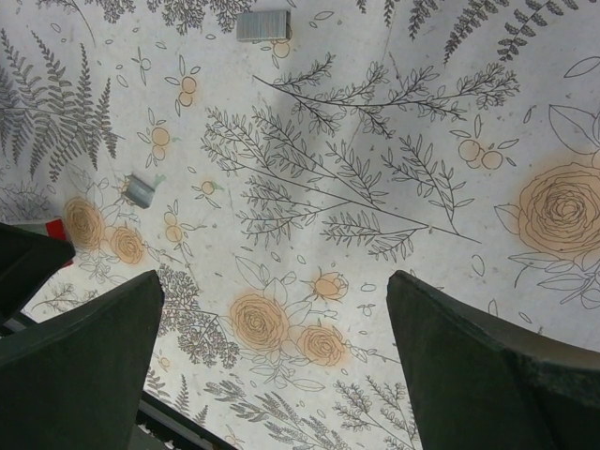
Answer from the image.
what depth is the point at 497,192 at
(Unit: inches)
Around 7.4 inches
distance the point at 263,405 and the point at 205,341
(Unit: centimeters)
Around 5.7 centimeters
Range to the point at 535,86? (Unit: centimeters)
Around 17.2 centimeters
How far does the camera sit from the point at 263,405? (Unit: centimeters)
Around 26.8 centimeters
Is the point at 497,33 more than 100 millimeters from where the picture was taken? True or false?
True
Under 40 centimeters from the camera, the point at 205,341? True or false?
True
